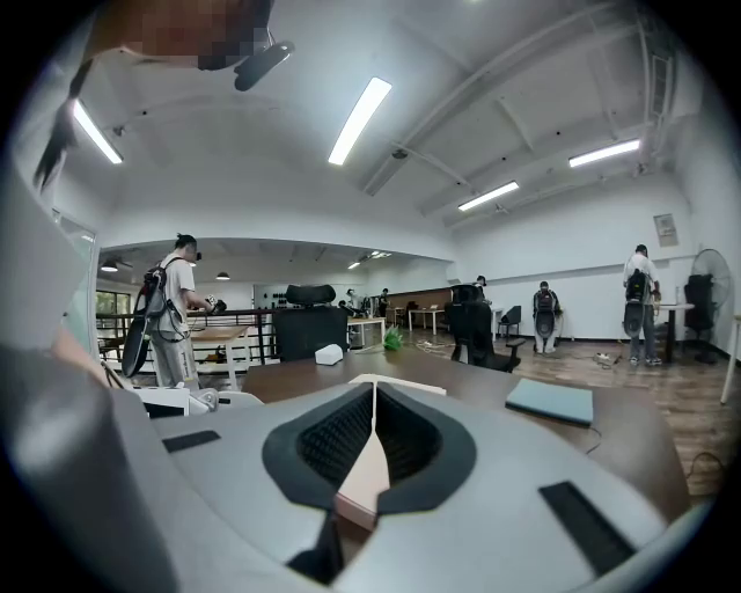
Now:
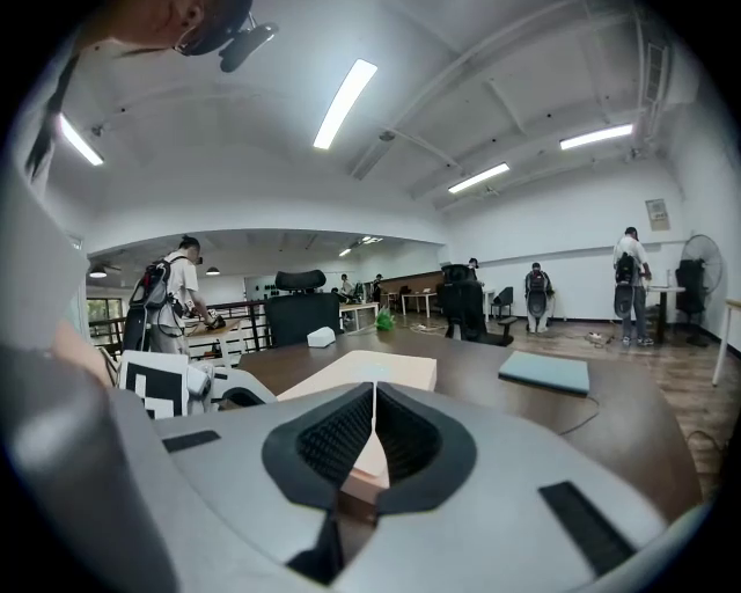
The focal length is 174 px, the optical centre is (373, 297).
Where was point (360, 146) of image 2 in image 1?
[373, 163]
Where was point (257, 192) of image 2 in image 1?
[271, 203]
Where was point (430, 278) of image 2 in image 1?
[437, 295]
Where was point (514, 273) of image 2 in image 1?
[522, 291]
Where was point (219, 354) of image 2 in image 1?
[223, 360]
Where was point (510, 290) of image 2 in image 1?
[517, 308]
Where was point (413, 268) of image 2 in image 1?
[421, 283]
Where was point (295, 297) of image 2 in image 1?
[304, 310]
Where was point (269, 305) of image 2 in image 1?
[277, 315]
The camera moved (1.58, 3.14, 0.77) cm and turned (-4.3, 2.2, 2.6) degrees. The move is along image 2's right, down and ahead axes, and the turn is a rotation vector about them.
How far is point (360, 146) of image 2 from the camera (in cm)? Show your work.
Same point in image 1: (373, 163)
Lens distortion: too large to triangulate
Estimated depth ≈ 258.6 cm
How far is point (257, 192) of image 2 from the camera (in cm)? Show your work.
Same point in image 1: (271, 203)
Lens distortion: too large to triangulate
Estimated depth ≈ 239.8 cm
